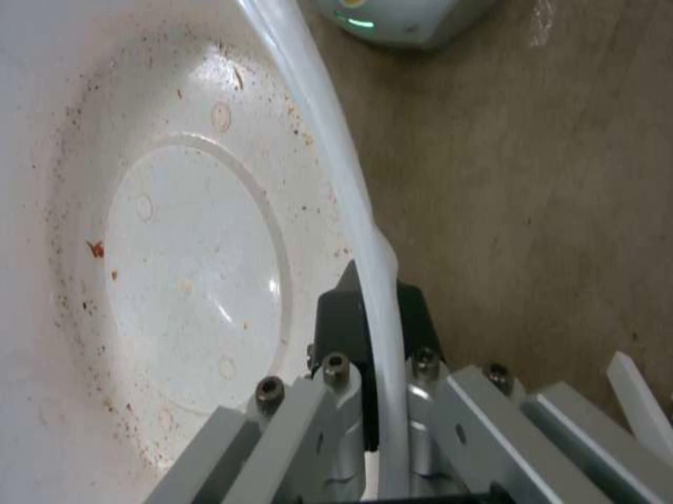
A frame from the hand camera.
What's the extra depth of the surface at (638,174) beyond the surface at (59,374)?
55.8 cm
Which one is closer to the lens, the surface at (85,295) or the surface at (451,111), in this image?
the surface at (85,295)
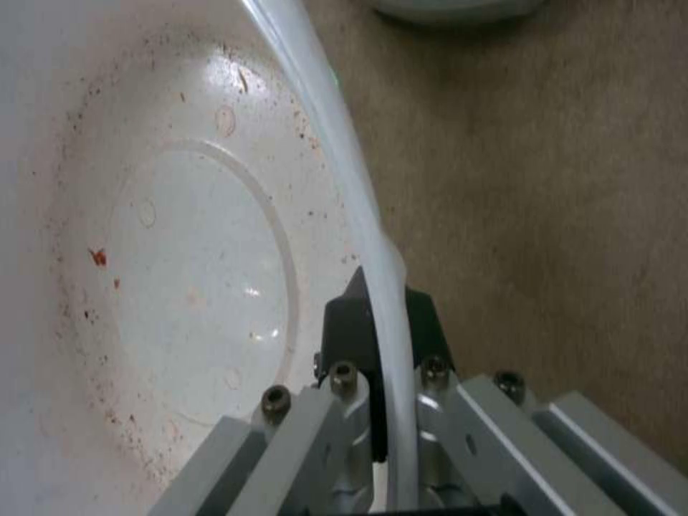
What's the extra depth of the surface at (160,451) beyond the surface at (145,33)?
3.6 cm
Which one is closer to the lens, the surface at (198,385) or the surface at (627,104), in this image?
the surface at (198,385)
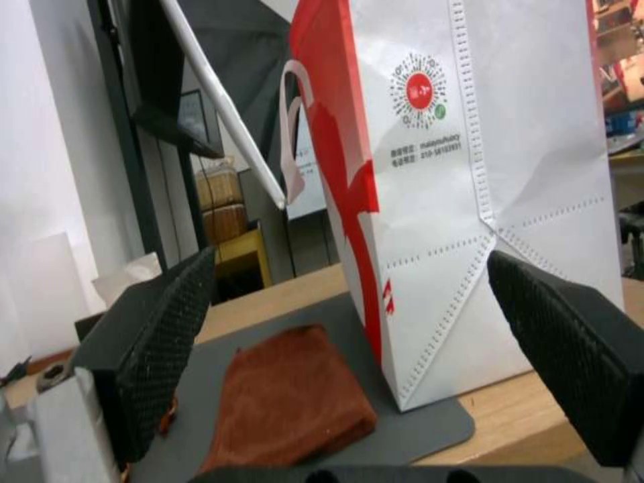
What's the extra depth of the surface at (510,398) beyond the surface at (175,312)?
15.2 cm
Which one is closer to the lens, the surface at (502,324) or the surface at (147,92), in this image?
the surface at (502,324)
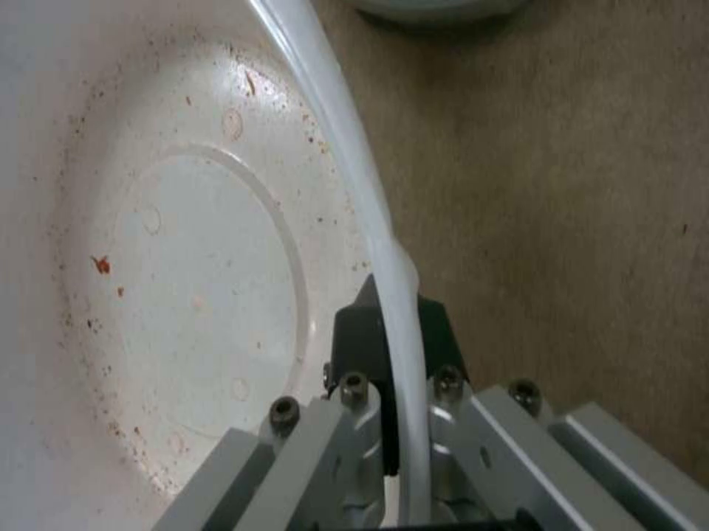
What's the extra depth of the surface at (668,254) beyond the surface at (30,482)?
44.2 cm
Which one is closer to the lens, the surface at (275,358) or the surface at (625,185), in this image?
the surface at (275,358)
